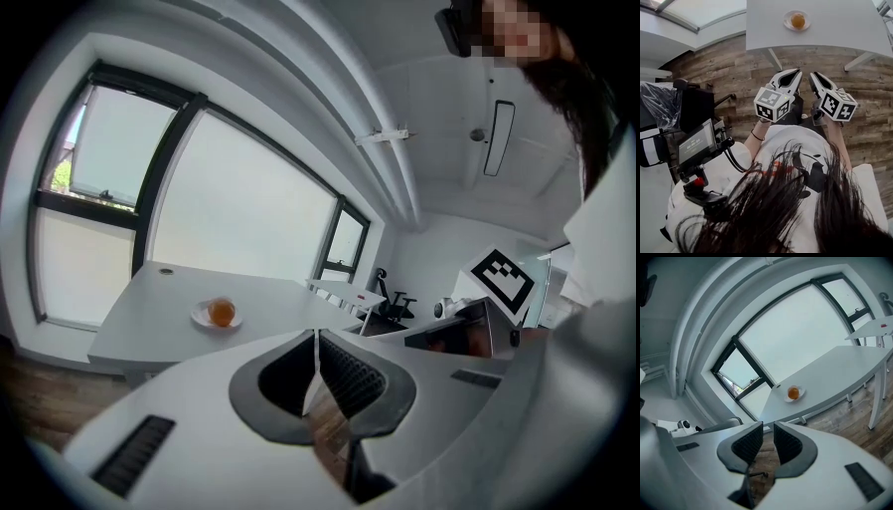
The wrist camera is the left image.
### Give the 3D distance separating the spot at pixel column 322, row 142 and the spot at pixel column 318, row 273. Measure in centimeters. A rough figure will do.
about 100cm

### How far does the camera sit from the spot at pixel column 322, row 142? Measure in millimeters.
about 934mm

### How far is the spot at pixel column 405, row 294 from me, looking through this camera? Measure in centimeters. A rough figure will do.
about 204cm

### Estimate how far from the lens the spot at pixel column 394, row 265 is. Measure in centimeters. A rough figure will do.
about 218cm

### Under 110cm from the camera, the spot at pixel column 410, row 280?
no

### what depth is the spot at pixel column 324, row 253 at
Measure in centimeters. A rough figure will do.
about 121cm

